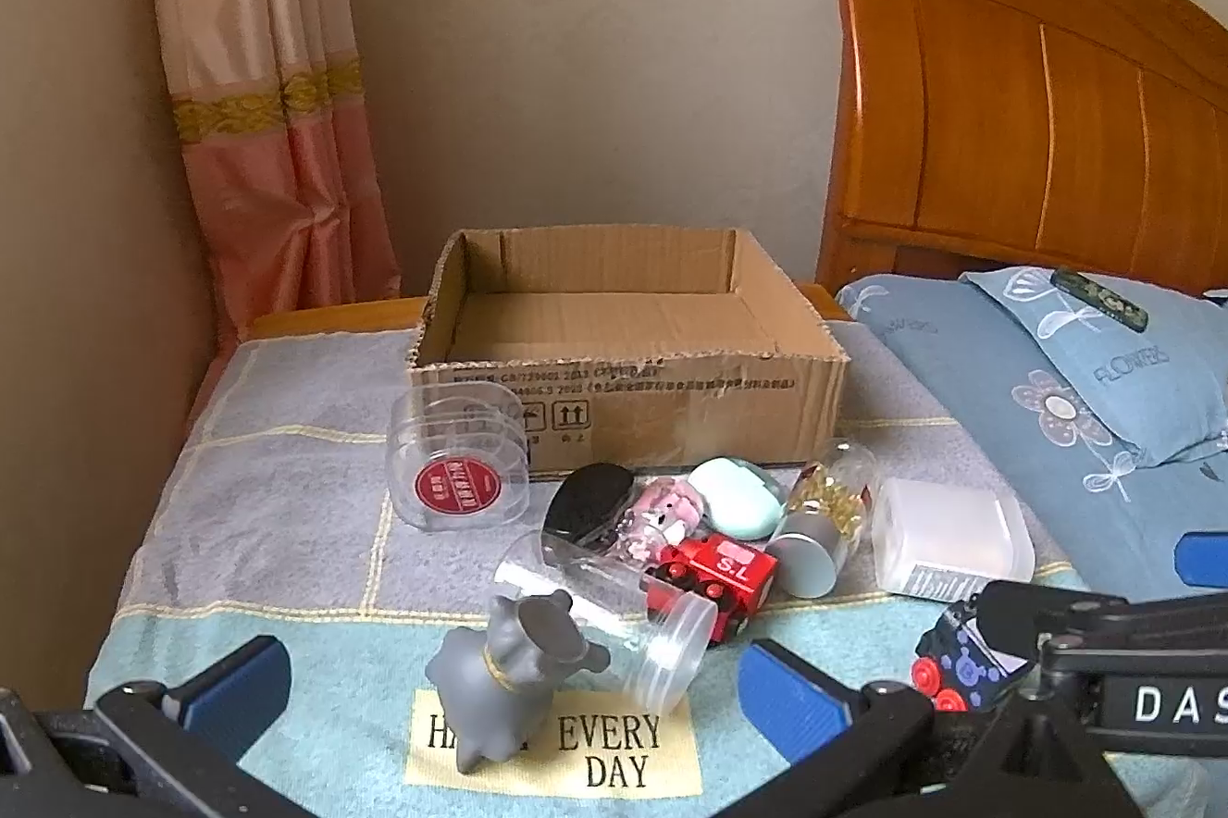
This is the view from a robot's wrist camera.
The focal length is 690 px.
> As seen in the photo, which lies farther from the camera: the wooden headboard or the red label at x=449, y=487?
wooden headboard
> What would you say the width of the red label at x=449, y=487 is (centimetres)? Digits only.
4.4
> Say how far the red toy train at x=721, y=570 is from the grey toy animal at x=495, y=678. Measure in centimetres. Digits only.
12.5
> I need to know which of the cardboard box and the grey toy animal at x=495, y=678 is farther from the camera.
cardboard box
